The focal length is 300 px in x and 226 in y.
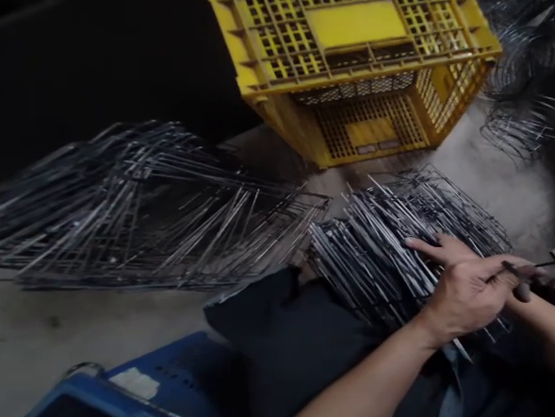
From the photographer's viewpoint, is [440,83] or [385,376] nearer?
[385,376]

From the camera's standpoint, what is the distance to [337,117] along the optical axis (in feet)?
2.726

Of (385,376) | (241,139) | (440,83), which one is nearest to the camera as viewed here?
(385,376)

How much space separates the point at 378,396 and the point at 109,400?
528 millimetres

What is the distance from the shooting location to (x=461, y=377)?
13.48 inches

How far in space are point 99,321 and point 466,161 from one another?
112.3 centimetres

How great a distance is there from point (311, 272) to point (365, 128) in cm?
53.7

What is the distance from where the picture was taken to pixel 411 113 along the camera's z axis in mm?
760

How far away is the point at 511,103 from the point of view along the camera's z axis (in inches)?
25.66

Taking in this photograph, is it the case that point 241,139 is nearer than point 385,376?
No

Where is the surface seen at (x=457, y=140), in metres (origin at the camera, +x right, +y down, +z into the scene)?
(0.477, -0.263, 0.732)

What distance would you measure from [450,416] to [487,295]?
27.4 centimetres

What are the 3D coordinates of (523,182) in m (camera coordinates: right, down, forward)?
(0.665, -0.105, 0.664)

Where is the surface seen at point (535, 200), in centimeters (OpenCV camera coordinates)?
(69.8, -3.6, 64.5)

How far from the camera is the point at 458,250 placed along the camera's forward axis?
1.258ft

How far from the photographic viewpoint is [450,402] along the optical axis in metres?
0.327

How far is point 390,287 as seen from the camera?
1.457 feet

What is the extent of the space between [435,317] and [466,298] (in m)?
0.037

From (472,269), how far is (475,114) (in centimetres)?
75.7

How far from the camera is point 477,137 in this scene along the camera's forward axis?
0.710 meters

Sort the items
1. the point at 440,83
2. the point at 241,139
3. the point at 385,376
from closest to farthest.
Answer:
1. the point at 385,376
2. the point at 440,83
3. the point at 241,139

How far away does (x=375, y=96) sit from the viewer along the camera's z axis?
0.804 metres
